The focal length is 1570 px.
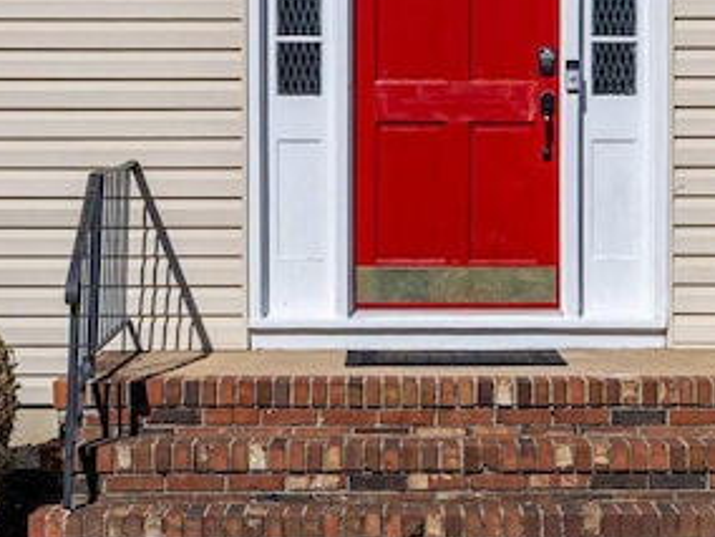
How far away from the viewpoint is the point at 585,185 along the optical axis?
22.0ft

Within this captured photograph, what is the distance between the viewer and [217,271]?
677 centimetres

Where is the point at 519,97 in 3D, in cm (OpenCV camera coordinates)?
(70, -74, 668)

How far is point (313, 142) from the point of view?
6748 mm

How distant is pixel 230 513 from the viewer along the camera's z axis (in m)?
5.46

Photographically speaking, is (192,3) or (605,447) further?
(192,3)

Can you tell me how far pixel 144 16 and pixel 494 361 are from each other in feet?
6.87

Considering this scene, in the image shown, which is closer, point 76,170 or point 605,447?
point 605,447

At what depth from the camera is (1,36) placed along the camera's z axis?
22.1ft

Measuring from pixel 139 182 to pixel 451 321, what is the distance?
1.45 metres

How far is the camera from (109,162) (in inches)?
266

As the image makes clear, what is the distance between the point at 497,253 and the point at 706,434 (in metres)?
1.42

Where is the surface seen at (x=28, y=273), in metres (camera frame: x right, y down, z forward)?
(-1.40, 0.02, 6.81)

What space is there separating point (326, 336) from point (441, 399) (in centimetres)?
110

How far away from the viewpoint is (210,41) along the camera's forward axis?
21.9 ft

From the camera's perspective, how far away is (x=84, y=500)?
221 inches

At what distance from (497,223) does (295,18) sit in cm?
123

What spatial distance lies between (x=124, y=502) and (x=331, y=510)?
739 millimetres

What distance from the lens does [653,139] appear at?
21.7 ft

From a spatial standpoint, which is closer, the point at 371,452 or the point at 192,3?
the point at 371,452

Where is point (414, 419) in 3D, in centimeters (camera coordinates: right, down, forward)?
(21, 55, 577)
